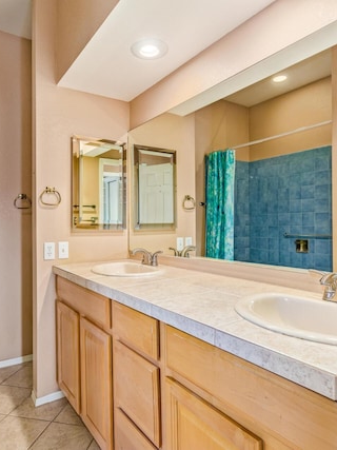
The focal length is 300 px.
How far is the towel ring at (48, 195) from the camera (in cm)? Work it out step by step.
Opposite edges: (38, 197), (61, 197)
True size ≈ 16.1 cm
Size in pixels = 61 − 38 = 23 px
Distance from the camera = focal length × true size / size in pixels = 300 × 16.1 / 23 = 210.0 cm
